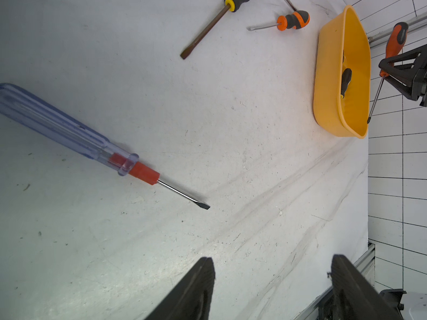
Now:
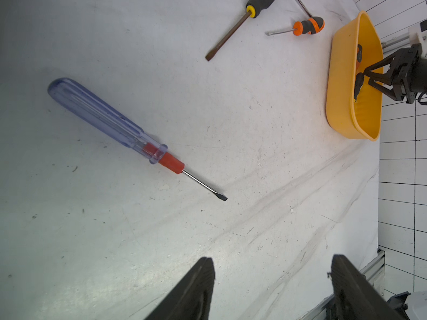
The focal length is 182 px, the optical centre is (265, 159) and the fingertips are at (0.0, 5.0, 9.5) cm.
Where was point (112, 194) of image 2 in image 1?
[76, 211]
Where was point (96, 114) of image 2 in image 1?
[48, 124]
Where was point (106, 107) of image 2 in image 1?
[61, 116]
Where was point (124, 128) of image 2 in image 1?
[84, 138]
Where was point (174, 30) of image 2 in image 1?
[142, 25]
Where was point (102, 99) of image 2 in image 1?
[55, 106]
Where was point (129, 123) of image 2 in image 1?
[90, 133]
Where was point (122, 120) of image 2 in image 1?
[81, 129]
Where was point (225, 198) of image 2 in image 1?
[208, 206]
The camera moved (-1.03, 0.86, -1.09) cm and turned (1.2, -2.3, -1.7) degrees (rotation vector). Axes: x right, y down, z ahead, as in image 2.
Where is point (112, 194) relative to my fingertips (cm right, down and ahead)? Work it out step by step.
Same point in image 1: (76, 211)
Lens distortion: small
Without the rotation = (76, 211) rotated by (-1.2, 2.3, 1.7) degrees = (88, 208)
Parallax in x = 88 − 112 = -24 px
Pixels from centre = 88 − 265 = -177 px
Depth = (focal length × move right − pixels from centre × move ahead) / parallax = (182 × (-1.03) − (-177) × (-1.09)) / (-24) = (-187.46 − 192.93) / (-24) = -380.39 / (-24) = 15.8 cm
Right of the camera ≈ -13.4 cm
Down from the camera ≈ 2.8 cm
Offset = (right, down, depth) − fingertips = (-13.4, 2.8, 15.8) − (0.0, 5.0, 9.5) = (-13.4, -2.2, 6.3) cm
Between the fingers? no
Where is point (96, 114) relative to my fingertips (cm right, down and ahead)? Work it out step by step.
Same point in image 1: (48, 124)
Lens distortion: small
Without the rotation = (48, 124) rotated by (-1.2, 2.3, 1.7) degrees = (67, 123)
Parallax in x = 67 − 96 = -29 px
Pixels from centre = 67 − 265 = -198 px
Depth = (focal length × move right − pixels from centre × move ahead) / parallax = (182 × (-1.03) − (-198) × (-1.09)) / (-29) = (-187.46 − 215.82) / (-29) = -403.28 / (-29) = 13.9 cm
Right of the camera ≈ -13.0 cm
Down from the camera ≈ -3.2 cm
Offset = (right, down, depth) − fingertips = (-13.0, -3.2, 13.9) − (0.0, 5.0, 9.5) = (-13.0, -8.2, 4.4) cm
Between the fingers? no
